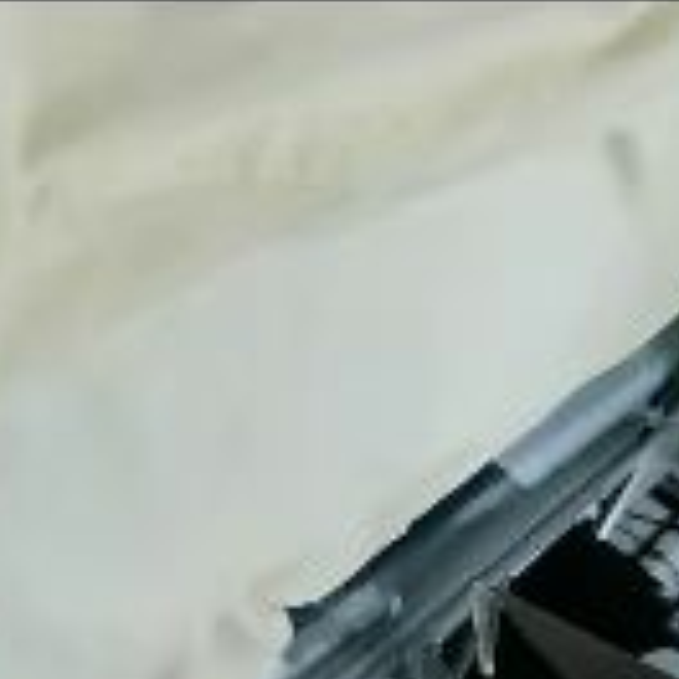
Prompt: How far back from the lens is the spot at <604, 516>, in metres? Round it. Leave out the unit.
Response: 0.93

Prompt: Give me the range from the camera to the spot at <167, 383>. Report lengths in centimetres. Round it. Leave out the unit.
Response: 34

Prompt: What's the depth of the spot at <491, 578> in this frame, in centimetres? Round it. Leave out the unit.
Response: 78

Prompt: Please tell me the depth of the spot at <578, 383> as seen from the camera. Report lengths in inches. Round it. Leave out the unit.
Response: 26

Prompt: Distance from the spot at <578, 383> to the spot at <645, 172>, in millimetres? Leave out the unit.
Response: 151

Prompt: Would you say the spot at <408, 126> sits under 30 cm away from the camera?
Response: No

